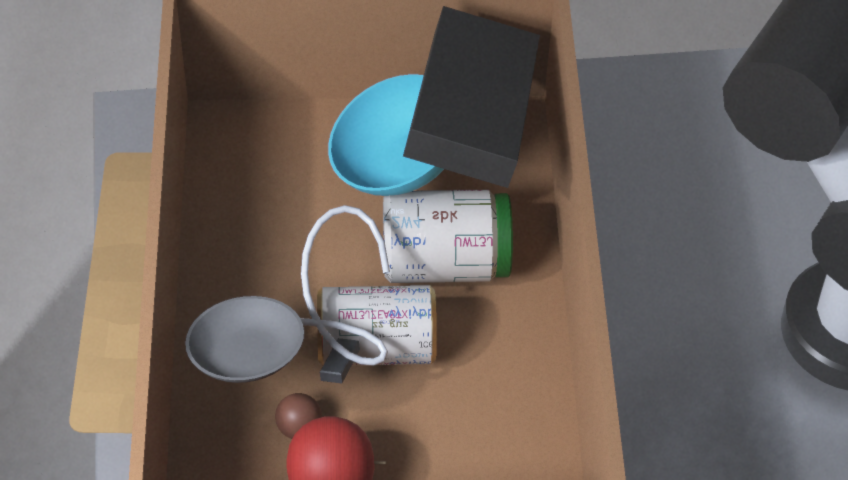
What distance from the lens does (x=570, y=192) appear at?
178.6 cm

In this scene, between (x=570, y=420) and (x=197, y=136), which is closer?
(x=570, y=420)

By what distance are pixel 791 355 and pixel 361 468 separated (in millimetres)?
449

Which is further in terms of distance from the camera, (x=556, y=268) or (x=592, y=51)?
(x=592, y=51)

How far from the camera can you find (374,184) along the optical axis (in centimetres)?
183.2

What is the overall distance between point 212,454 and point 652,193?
0.534m

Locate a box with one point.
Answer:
(473,97)

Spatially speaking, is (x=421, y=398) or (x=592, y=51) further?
(x=592, y=51)

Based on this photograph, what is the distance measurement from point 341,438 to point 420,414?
0.134 metres

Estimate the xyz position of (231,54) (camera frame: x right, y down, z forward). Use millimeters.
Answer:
(-198, -191, 1947)

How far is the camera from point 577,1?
123.43 inches

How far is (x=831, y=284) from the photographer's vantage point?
5.753 ft

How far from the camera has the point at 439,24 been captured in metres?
1.834

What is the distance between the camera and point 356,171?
1841 millimetres

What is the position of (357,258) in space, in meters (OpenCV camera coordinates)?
(-0.066, 0.018, 1.872)

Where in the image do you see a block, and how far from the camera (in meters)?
(339, 362), 1.704 meters

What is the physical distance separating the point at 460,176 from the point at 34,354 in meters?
0.967

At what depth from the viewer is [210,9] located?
1.895m

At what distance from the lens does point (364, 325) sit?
1.738 m
